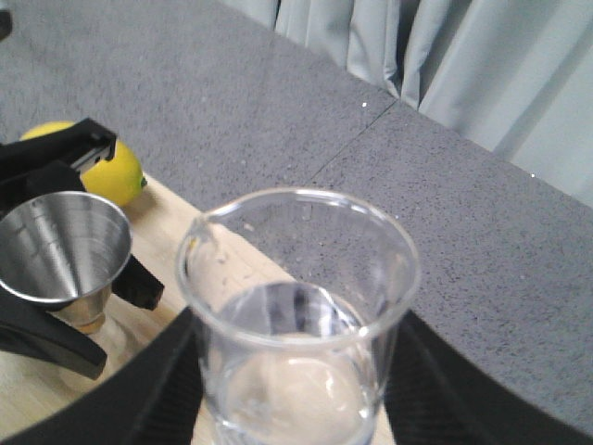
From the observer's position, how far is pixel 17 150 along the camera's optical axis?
196 mm

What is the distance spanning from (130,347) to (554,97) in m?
0.50

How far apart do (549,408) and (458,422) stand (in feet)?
1.12

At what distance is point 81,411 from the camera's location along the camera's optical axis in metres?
0.07

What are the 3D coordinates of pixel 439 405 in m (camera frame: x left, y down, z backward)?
(-0.023, 0.032, -0.077)

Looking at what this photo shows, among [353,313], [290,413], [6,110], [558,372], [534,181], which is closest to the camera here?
[290,413]

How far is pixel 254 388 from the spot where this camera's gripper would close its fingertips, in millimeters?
22

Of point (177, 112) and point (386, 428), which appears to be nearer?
point (386, 428)

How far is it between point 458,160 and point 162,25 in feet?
1.29

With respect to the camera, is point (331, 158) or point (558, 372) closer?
point (558, 372)

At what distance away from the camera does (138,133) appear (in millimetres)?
429

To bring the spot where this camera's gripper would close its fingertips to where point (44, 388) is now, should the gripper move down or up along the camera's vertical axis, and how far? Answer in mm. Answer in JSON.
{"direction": "down", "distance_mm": 67}

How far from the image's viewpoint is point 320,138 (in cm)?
49.3

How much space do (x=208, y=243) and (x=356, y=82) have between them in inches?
20.10

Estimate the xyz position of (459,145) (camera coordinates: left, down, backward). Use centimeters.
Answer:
(-19.1, -8.2, -54.8)

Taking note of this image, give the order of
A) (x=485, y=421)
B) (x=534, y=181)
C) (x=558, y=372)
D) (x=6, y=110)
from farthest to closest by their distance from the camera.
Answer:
(x=534, y=181)
(x=6, y=110)
(x=558, y=372)
(x=485, y=421)

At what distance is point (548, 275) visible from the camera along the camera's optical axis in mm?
437

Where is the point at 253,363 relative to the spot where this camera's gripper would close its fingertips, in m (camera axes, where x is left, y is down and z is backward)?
(0.013, 0.009, -0.005)

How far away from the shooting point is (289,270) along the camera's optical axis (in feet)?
0.50

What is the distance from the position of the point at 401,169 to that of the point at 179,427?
1.428 feet

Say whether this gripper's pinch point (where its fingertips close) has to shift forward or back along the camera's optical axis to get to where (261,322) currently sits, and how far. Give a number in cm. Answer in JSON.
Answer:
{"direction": "forward", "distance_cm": 3.0}

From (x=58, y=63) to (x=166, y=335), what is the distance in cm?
46.8

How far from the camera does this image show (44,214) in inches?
6.74

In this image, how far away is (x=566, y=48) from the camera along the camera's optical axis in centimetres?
47.9

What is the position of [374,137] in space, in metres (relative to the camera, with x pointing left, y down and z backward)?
(-0.085, -0.086, -0.518)

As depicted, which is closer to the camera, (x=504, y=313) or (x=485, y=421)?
(x=485, y=421)

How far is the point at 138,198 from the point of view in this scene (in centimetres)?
35.6
